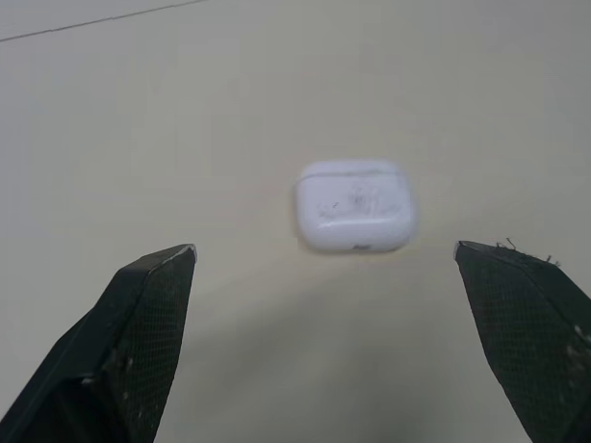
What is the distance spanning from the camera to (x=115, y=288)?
69 mm

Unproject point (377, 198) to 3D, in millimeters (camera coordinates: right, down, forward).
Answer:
(36, -10, 167)

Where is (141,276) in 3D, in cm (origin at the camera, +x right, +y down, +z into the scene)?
(-2.9, 1.1, 7.2)

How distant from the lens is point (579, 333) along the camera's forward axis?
0.059 m

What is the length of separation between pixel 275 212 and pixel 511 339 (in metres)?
0.112

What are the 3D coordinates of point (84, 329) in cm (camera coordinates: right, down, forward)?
(-3.4, 1.8, 6.1)

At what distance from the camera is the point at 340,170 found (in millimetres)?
180

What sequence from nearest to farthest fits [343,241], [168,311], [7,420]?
[7,420] < [168,311] < [343,241]

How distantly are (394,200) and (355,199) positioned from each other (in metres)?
0.017

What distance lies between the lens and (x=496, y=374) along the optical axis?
0.264ft

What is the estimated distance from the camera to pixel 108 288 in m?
0.069

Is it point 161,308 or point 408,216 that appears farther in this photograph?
point 408,216

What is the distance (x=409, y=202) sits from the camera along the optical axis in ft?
0.554

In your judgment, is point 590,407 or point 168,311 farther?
point 168,311

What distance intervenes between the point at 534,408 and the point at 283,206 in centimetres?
12.3

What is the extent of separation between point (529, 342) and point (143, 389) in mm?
71

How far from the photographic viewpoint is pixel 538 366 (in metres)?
0.068

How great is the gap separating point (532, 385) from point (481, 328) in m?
0.019

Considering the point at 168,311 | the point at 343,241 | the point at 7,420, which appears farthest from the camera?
the point at 343,241

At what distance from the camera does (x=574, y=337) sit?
0.197 feet

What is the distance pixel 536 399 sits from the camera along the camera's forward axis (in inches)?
2.67

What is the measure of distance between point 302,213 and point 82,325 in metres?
0.113

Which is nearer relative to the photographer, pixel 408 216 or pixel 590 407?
pixel 590 407
